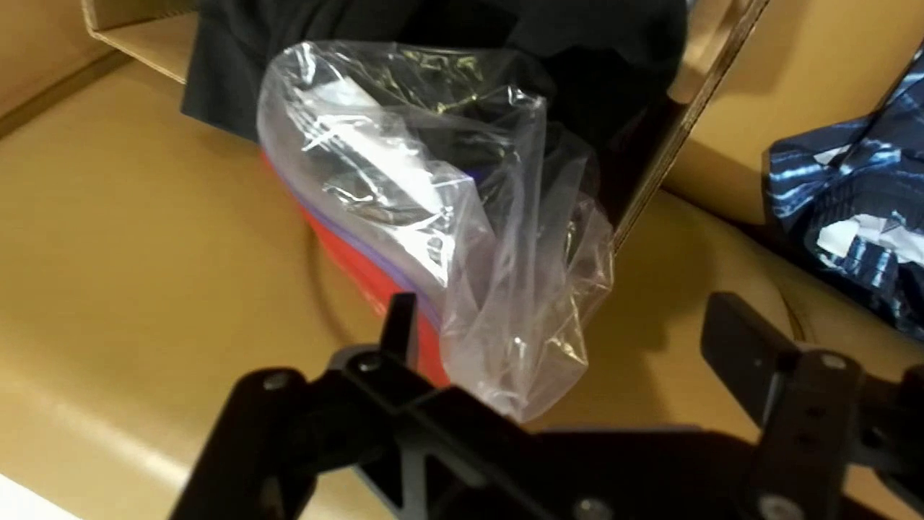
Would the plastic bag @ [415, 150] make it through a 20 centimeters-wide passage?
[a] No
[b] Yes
[b]
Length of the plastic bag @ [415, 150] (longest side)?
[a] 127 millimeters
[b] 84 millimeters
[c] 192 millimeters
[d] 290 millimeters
[c]
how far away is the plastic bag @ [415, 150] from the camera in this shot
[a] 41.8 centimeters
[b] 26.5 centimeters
[b]
